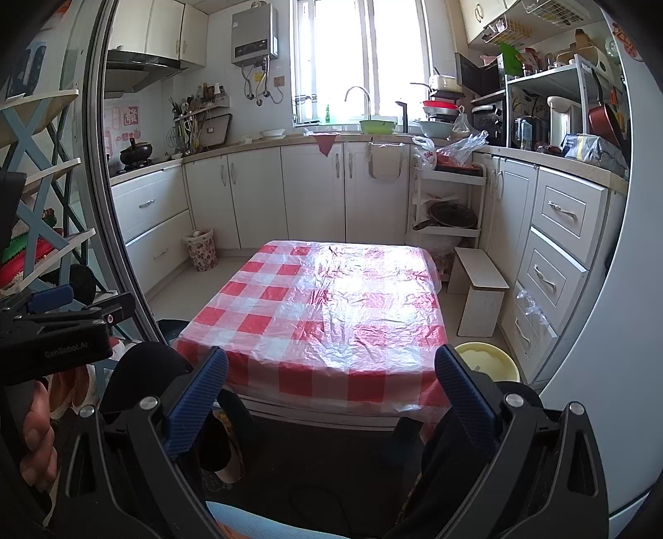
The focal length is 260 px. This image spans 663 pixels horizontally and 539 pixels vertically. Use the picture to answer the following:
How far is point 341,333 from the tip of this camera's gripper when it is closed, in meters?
0.324

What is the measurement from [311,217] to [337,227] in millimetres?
170

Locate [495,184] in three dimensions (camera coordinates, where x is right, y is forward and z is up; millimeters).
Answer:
(758, 947, 430)

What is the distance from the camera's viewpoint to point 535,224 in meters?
0.668

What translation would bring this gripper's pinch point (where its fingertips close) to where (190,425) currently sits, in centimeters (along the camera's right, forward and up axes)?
(-5.3, -5.8, -1.7)

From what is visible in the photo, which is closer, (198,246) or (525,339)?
(525,339)

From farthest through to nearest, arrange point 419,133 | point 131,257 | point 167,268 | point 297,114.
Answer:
point 297,114 > point 419,133 > point 167,268 > point 131,257

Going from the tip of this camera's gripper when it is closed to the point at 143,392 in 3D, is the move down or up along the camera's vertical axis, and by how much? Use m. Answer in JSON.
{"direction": "down", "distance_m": 0.114}

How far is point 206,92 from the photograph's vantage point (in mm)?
1542

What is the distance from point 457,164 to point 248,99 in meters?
1.688

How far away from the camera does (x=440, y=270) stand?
4.292 ft

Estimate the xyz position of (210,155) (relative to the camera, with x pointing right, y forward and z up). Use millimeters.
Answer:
(-803, 1407, 804)

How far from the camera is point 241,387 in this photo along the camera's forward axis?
0.391m

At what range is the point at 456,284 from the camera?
1222 millimetres

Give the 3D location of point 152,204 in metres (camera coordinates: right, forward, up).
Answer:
(-1.096, 1.225, 0.448)

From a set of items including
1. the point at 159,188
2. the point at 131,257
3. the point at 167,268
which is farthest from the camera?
the point at 167,268

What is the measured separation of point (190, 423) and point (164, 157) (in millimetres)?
2463

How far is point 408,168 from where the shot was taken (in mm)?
1286

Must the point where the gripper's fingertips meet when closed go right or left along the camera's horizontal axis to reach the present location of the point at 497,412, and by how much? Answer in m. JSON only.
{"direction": "right", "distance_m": 0.053}

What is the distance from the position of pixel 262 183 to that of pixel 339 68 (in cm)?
118.8

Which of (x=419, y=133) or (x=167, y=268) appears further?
(x=419, y=133)

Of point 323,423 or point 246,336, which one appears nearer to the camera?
point 246,336

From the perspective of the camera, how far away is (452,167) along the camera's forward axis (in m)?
1.057

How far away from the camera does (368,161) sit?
4.295ft

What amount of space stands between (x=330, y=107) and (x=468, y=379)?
6.913 ft

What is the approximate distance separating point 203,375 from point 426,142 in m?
1.355

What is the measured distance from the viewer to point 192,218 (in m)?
1.643
